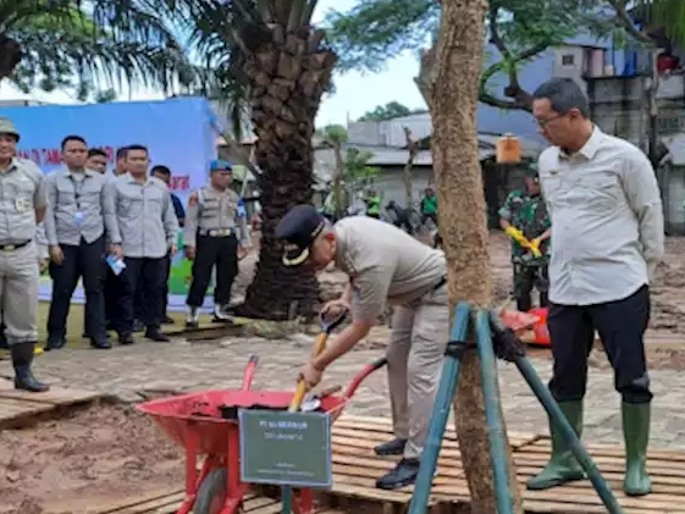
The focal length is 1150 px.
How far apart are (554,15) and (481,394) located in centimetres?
2603

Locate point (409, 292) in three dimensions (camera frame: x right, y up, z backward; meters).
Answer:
(0.28, -0.15, -4.84)

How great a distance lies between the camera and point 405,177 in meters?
32.8

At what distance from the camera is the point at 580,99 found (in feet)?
13.8

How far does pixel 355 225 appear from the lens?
466 centimetres

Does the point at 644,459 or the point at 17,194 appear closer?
the point at 644,459

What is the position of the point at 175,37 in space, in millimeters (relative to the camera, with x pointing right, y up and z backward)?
(-1950, 2608, -14314)

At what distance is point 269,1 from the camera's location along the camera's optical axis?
35.0 ft

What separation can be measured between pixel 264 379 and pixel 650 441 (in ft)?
10.8

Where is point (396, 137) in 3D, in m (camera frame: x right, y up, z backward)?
(1.93, 4.21, -41.02)

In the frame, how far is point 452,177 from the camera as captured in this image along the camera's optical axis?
11.5ft

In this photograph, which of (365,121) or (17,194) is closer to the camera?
(17,194)

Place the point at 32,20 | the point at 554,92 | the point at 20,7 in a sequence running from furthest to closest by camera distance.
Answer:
1. the point at 32,20
2. the point at 20,7
3. the point at 554,92

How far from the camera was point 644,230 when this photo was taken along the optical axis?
14.4 feet

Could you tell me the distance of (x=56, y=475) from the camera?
5922mm

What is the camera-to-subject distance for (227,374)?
8462 millimetres

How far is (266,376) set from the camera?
840cm

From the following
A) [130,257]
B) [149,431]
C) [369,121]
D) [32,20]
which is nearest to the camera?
[149,431]

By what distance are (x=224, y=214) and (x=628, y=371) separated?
6726 mm

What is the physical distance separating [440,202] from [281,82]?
292 inches

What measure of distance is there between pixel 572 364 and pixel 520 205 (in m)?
5.79

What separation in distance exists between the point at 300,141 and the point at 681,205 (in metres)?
21.9

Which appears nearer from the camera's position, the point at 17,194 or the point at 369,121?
the point at 17,194
